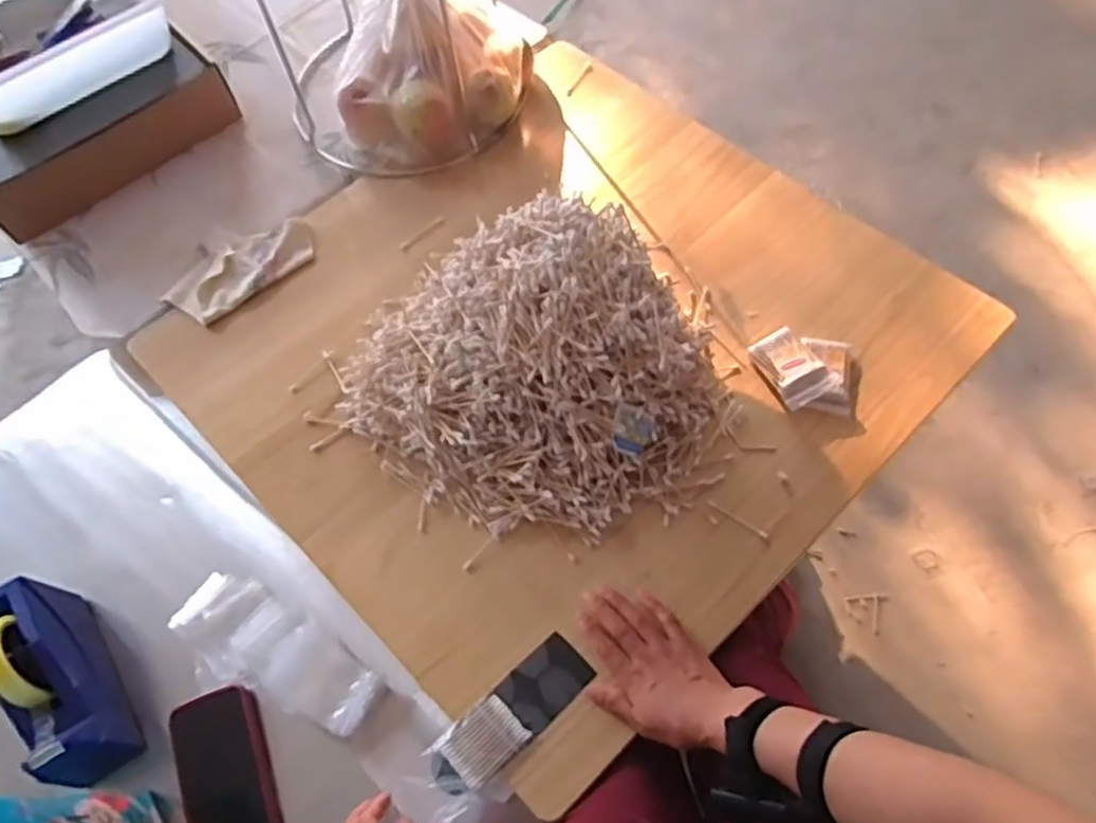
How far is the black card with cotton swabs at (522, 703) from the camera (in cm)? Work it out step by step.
Edges: (437, 784), (577, 652)
Actual size ≈ 18.6 cm
Size in the image = √((577 − 437)² + (784 − 652)²) = 192 px
Focal length ≈ 710 px
Depth = focal length × actual size ÷ size in the image = 710 × 18.6 ÷ 192 = 68.8 cm
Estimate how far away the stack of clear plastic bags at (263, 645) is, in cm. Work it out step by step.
Edges: (189, 597), (364, 721)
Actual size ≈ 23.4 cm
Size in the image = √((364 − 189)² + (721 − 597)²) = 214 px
Depth = focal length × actual size ÷ size in the image = 710 × 23.4 ÷ 214 = 77.6 cm
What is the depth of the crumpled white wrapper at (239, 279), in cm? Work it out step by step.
Edges: (180, 309), (310, 227)
Actual size ≈ 20.1 cm
Size in the image = √((310 − 180)² + (309 − 227)²) = 154 px
Depth = focal length × actual size ÷ size in the image = 710 × 20.1 ÷ 154 = 92.7 cm
